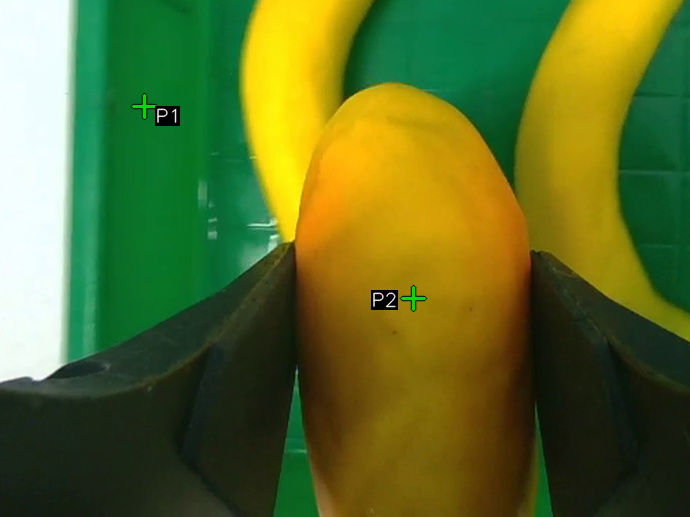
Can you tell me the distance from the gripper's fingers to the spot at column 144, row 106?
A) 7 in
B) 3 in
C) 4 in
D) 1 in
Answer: C)
